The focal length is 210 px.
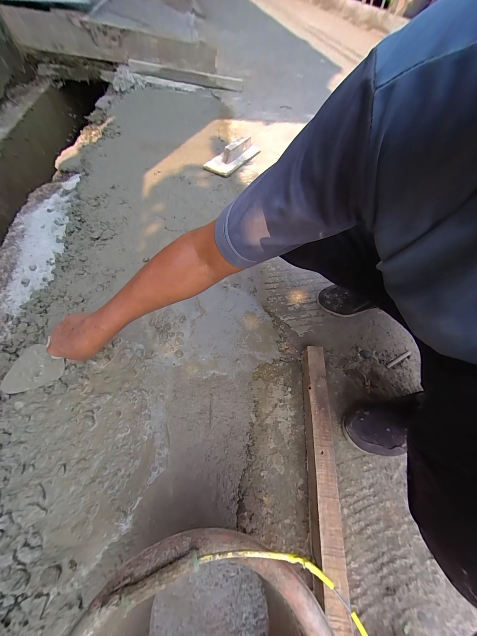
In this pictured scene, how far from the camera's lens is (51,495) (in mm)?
399

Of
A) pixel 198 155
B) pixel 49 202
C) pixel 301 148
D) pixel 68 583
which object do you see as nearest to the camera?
pixel 301 148

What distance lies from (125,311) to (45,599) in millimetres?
464

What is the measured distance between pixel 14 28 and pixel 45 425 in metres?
2.201

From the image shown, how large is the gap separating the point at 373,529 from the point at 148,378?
54.0cm

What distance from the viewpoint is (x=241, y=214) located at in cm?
25.2

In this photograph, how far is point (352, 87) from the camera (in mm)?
163

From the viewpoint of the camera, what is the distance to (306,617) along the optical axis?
213mm

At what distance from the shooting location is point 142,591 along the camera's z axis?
20.9 centimetres

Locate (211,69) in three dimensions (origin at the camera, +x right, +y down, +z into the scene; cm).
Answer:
(-18.5, -167.9, 144.9)

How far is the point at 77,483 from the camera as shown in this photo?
408mm

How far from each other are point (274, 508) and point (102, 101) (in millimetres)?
2077

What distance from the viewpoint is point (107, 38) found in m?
1.242

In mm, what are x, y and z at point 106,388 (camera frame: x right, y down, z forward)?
(-300, 159, 488)

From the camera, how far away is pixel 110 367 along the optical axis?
0.521 m

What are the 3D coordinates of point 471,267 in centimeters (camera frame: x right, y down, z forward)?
(19.2, -4.1, 17.7)

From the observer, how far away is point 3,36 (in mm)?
1187

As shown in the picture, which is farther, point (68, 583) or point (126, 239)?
point (126, 239)

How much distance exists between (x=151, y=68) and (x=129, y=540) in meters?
2.186

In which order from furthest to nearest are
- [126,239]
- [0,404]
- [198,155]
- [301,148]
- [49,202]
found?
[198,155], [49,202], [126,239], [0,404], [301,148]

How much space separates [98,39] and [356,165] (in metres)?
2.049

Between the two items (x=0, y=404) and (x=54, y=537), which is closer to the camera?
(x=54, y=537)

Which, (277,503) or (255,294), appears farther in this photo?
(255,294)
